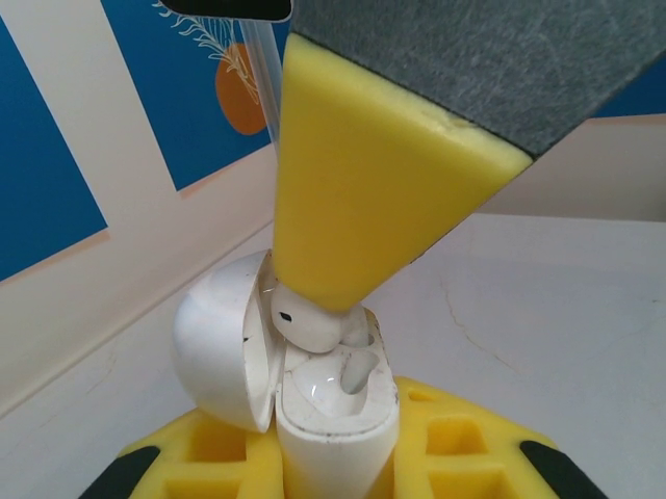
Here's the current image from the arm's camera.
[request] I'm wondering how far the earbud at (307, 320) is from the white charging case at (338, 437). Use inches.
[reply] 0.8 in
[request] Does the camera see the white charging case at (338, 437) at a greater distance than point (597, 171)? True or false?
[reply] false
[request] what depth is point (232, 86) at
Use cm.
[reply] 73.3 cm
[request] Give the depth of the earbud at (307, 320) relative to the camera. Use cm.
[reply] 7.2 cm
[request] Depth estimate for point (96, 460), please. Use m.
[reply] 0.375 m
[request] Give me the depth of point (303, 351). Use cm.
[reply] 7.5 cm
